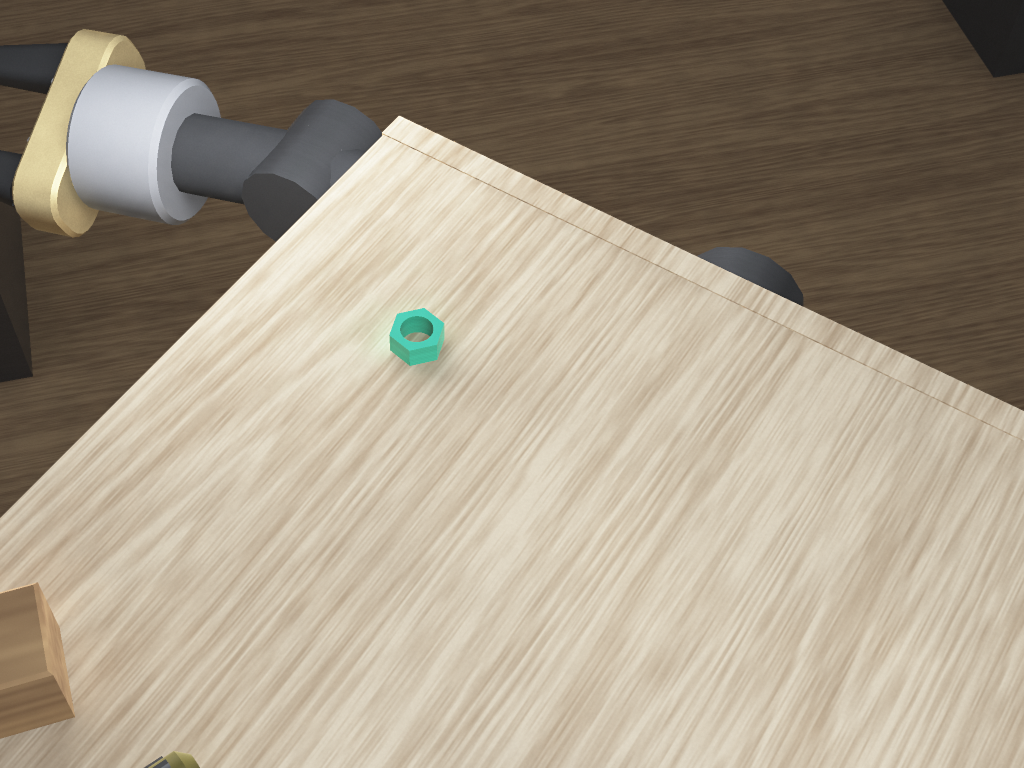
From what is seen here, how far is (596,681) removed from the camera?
12.91 inches

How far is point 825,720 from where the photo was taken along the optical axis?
0.324 metres

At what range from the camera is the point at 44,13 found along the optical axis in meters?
2.772

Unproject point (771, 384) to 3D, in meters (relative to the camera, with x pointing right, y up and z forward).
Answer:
(0.068, 0.000, 0.379)

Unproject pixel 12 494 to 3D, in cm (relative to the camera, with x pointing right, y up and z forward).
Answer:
(-73.4, -16.2, 213.2)

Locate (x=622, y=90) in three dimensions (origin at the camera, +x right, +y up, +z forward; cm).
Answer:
(20.5, 54.3, 268.8)

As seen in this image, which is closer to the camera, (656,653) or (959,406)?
(656,653)

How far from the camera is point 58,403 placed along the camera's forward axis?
87.86 inches

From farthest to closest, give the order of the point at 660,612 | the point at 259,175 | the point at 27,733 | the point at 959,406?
the point at 259,175 > the point at 959,406 > the point at 660,612 > the point at 27,733

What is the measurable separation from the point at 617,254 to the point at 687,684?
0.130 m

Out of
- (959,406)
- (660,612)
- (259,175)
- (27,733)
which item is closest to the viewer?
(27,733)

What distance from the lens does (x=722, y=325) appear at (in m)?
0.391

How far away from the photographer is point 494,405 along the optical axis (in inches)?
14.68

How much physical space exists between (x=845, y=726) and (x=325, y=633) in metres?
0.119

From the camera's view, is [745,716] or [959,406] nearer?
[745,716]

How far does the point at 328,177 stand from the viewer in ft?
2.265

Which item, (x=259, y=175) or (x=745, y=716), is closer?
(x=745, y=716)

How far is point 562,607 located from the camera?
0.339m

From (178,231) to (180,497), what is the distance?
85.39 inches

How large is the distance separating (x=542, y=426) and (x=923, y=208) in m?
2.295

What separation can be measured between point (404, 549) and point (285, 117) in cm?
236.4

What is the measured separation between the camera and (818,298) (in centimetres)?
239.9

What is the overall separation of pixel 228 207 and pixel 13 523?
2194 mm
